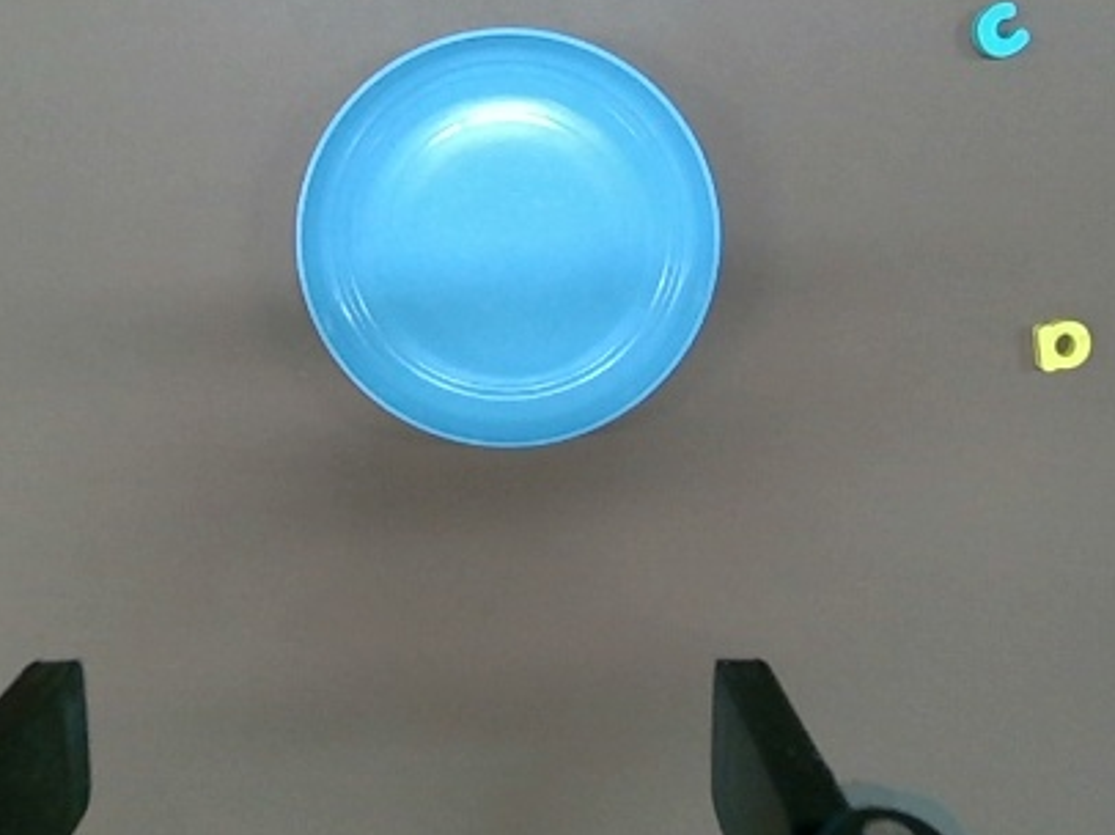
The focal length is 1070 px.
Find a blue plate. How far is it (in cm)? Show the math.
Location: (506, 237)
Opposite edges: (295, 237), (720, 237)
Size in pixels = 720 - 295 = 425 px
Real size ≈ 19.9 cm
Depth = focal length · real size / size in pixels = 1070 · 19.9 / 425 = 50.1 cm
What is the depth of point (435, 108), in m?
0.503
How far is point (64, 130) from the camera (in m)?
0.513
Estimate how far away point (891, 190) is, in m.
0.515
